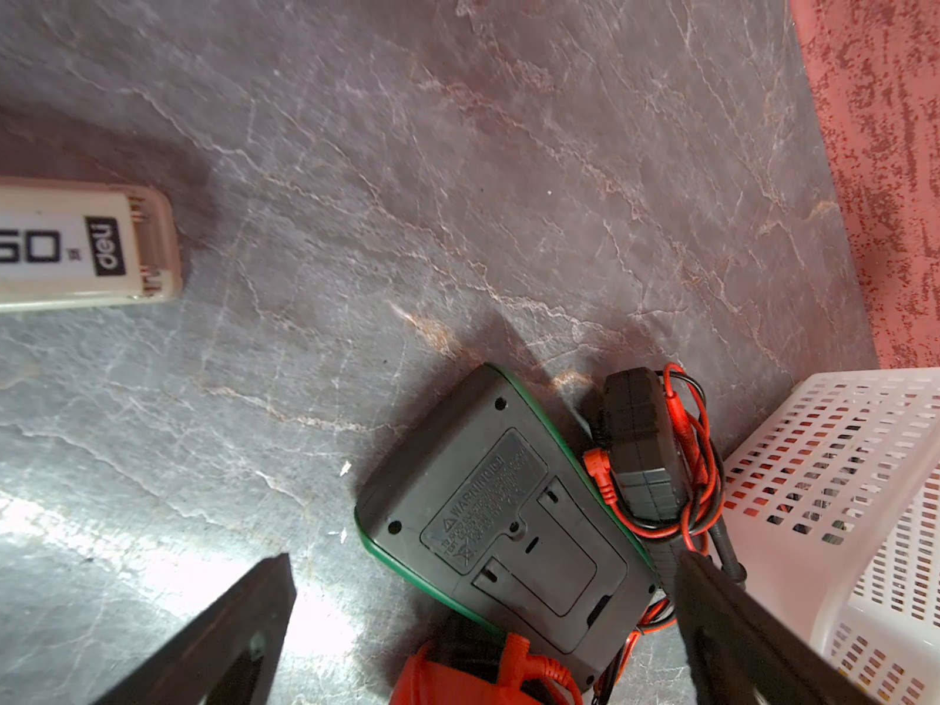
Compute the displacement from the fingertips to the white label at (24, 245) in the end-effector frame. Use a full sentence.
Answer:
The fingertips need to go 9.9 centimeters left, 6.8 centimeters up and 2.4 centimeters forward.
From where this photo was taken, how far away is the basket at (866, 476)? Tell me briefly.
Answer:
Close to 22.4 centimeters.
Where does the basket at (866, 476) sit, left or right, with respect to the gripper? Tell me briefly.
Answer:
Hmm, right.
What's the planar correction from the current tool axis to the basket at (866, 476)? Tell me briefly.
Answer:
Move the gripper 21.9 centimeters right and 7.3 centimeters down.
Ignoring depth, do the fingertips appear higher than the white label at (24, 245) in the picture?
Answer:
No.
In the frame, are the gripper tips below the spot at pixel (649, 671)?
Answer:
No.
